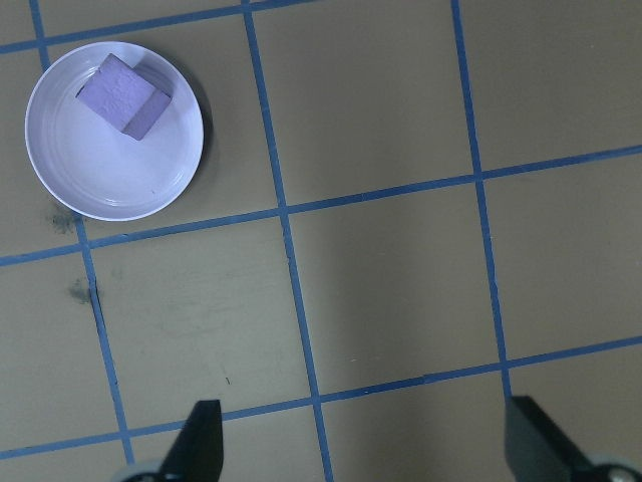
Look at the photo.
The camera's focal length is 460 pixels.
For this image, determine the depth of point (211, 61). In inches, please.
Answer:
The depth is 21.4 in.
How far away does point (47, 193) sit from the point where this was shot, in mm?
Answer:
It's about 546 mm away.
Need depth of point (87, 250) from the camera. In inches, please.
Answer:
That's 21.8 in.
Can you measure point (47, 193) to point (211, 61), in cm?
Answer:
It comes to 24.8 cm.
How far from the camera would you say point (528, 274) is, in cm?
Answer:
Close to 57.2 cm.
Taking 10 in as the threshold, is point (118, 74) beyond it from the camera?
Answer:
yes
